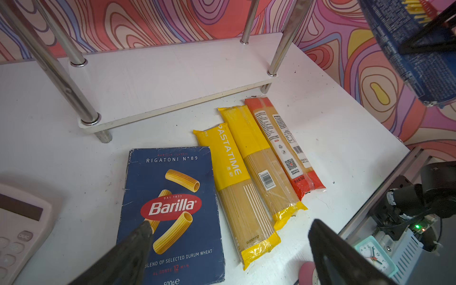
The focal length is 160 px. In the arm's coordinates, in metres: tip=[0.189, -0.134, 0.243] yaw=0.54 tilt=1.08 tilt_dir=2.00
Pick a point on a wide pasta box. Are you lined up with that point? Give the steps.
Wide pasta box: at (170, 198)
Going straight down, the gripper lands at: (203, 247)
Offset right in the picture ≈ -0.058 m
Offset up in the picture ≈ 0.061 m
Picture right, in the arm's axes = (cos(yaw), sin(yaw)) = (cos(0.54), sin(0.54)) = (0.858, 0.514)
Picture up, in the arm's axes = (-sin(yaw), cos(yaw)) = (-0.514, 0.858)
Move = offset right × picture right + offset up × picture up = -0.058 × (0.858, 0.514) + 0.061 × (-0.514, 0.858) = (-0.081, 0.023) m
New position = tip + move = (0.189, -0.134) + (-0.081, 0.023) = (0.108, -0.111) m
Length of the move = √((-0.081)² + 0.023²) = 0.084 m
Lined up (within 0.02 m)? 0.084 ≥ 0.02, so no
